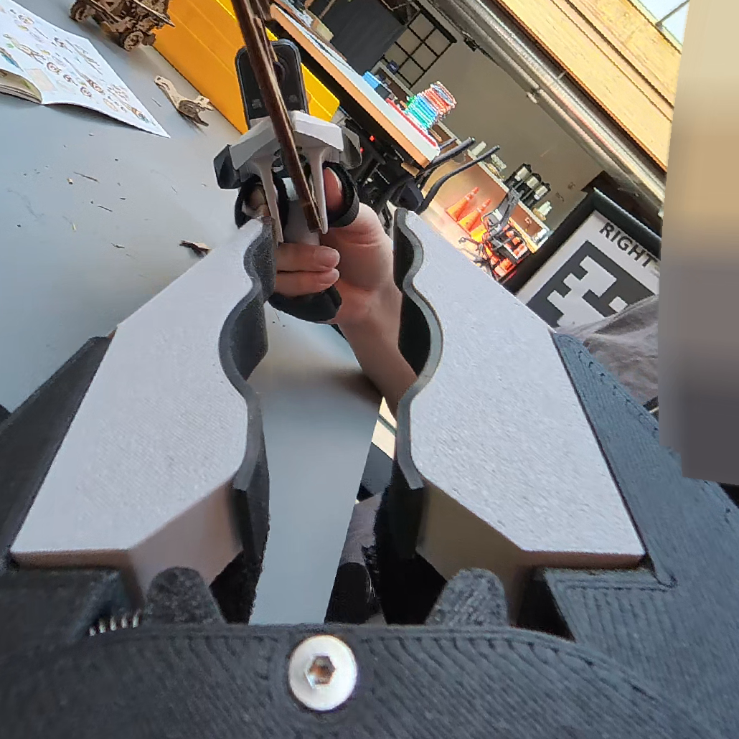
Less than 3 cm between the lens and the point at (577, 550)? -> no
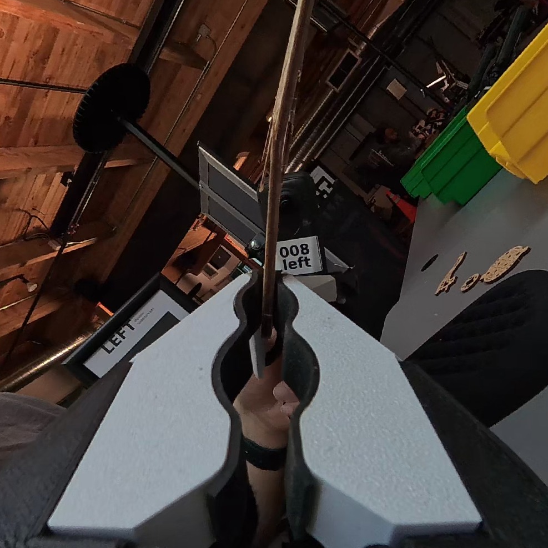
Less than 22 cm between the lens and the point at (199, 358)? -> yes
